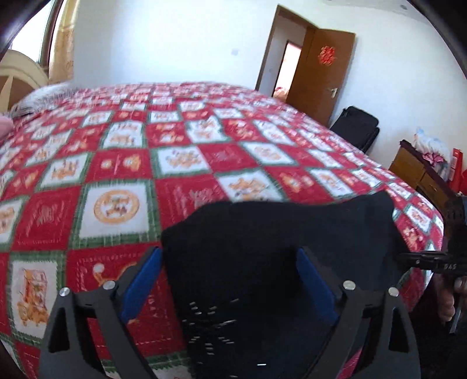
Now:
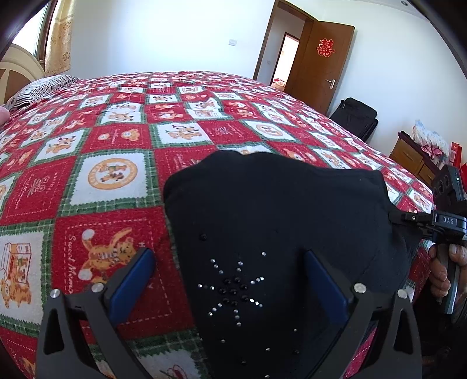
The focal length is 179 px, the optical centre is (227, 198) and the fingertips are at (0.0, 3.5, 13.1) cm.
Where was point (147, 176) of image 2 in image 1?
[149, 210]
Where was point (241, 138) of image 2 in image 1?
[239, 164]
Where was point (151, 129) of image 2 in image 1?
[152, 156]
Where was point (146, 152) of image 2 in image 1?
[147, 182]
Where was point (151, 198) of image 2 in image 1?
[152, 234]
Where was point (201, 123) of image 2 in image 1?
[201, 147]
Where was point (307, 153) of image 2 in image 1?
[303, 176]
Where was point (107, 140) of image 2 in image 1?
[110, 168]
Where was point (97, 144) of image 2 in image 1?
[100, 173]
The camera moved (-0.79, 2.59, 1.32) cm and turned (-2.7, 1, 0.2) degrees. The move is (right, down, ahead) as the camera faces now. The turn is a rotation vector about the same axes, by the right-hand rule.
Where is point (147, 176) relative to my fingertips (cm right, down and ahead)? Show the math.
In image 1: (149, 210)
Lens distortion: too large to triangulate
Depth by eye ≈ 15.7 cm
Right of the camera ≈ -7.6 cm
Down from the camera ≈ -2.1 cm
Offset = (right, down, depth) - fingertips = (-7.6, -2.1, 15.7) - (0.0, 3.5, 13.1) = (-7.6, -5.6, 2.6) cm
Would the fingertips close on that exact spot? no
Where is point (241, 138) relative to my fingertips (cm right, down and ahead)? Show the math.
In image 1: (239, 164)
Lens distortion: too large to triangulate
Depth by eye ≈ 26.6 cm
Right of the camera ≈ 2.1 cm
Down from the camera ≈ -9.4 cm
Offset = (right, down, depth) - fingertips = (2.1, -9.4, 26.6) - (0.0, 3.5, 13.1) = (2.1, -12.9, 13.5) cm
Would the fingertips close on that exact spot? no
